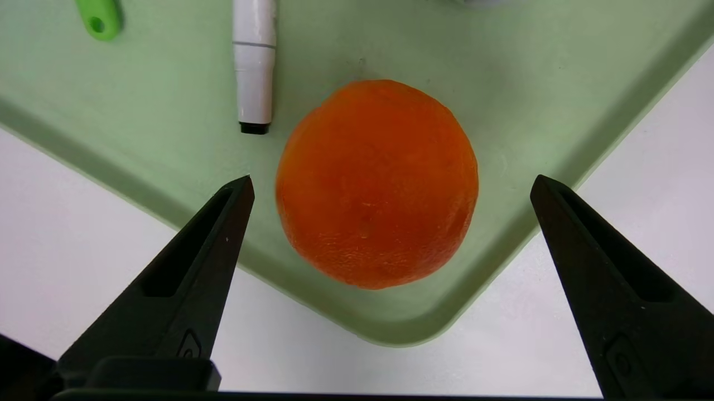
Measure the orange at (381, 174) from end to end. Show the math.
Real span ~ 6.4 cm
Endpoints: (339, 280), (416, 89)
Apparent span = sqrt((416 - 339)**2 + (280 - 89)**2) = 206 px
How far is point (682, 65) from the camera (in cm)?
14.8
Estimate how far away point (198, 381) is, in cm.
5.5
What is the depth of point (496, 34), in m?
0.152
